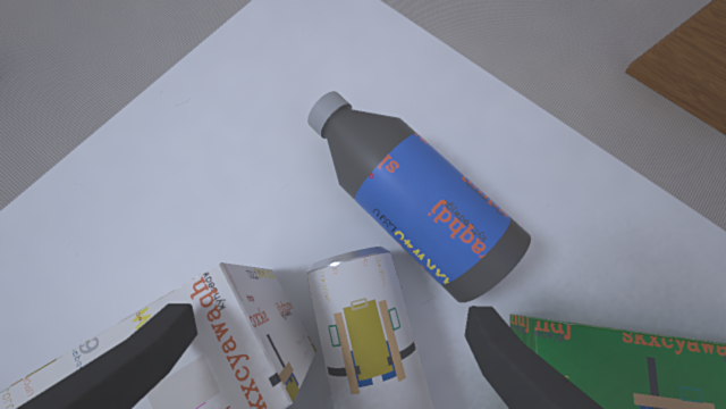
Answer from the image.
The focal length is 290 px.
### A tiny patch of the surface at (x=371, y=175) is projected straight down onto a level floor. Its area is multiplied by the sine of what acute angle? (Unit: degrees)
52 degrees

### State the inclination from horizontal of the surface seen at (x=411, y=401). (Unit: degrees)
31 degrees

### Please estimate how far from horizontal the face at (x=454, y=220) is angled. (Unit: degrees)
12 degrees

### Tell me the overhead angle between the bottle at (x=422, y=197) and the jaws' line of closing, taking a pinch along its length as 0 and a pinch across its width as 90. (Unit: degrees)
45 degrees

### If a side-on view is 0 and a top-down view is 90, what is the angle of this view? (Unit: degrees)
75 degrees

